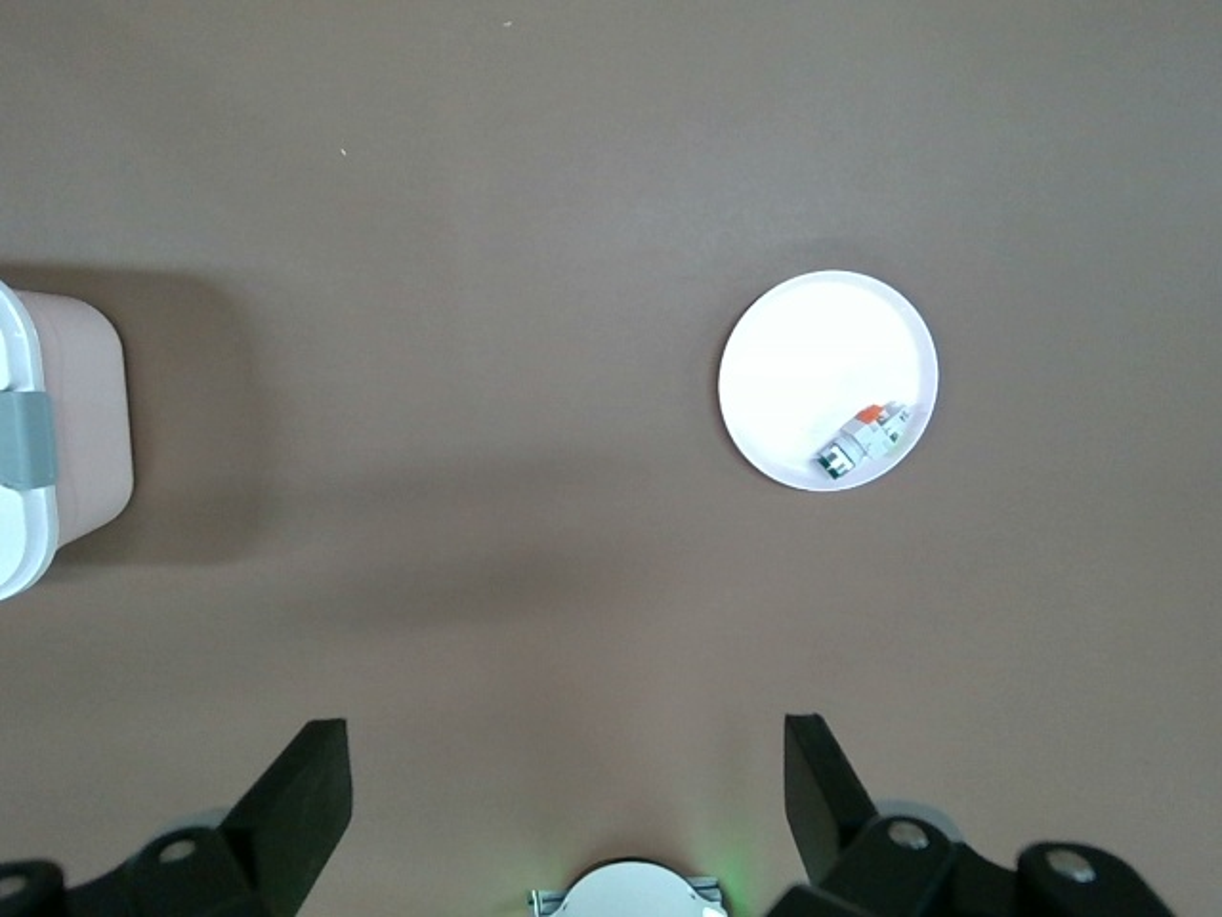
Operator: the small white plate located at <829, 344> how wide
I need it in metres.
Robot: around 0.183 meters
Operator: How much distance separates the camera from the small white plate located at <829, 344> in metres?
Robot: around 0.624 meters
